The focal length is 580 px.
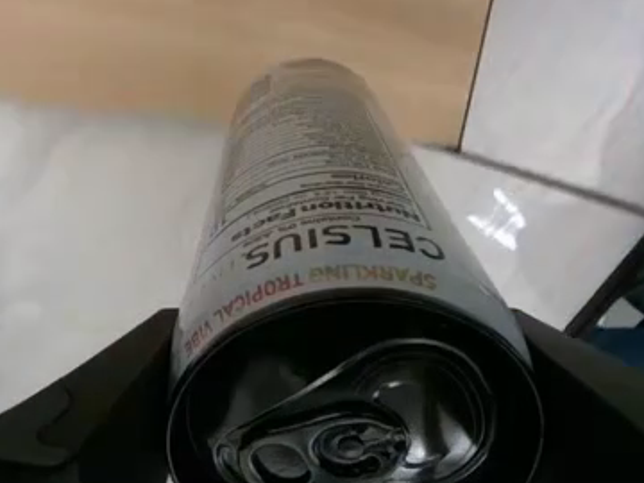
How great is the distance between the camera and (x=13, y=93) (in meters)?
0.218

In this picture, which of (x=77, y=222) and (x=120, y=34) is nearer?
(x=120, y=34)

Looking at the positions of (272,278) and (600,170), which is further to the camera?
(600,170)

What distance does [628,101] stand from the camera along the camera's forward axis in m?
0.394

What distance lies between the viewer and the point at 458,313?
79 millimetres

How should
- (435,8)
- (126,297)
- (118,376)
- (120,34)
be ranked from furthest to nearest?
(126,297), (435,8), (120,34), (118,376)

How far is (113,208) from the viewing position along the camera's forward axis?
11.57 inches

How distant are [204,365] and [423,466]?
3.5 centimetres

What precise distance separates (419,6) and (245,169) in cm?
18.5

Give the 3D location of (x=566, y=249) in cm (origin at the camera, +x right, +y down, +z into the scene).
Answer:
(16.4, 0.5, 41.6)

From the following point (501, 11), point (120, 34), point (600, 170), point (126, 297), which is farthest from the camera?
point (600, 170)

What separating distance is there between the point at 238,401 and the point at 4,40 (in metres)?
0.198

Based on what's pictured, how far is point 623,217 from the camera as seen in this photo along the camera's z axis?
425 millimetres

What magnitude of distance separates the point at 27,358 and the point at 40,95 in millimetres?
156

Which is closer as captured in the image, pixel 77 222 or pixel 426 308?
pixel 426 308

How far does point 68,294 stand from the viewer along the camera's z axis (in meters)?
0.299

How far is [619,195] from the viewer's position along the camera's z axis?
1.368ft

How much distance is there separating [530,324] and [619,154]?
1.161ft

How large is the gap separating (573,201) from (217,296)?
36.7cm

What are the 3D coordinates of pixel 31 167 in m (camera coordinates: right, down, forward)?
(-0.145, -0.037, 0.272)

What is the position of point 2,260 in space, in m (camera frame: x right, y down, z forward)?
(-0.165, 0.010, 0.281)

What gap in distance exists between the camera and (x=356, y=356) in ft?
0.262

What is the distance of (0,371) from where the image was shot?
299 millimetres
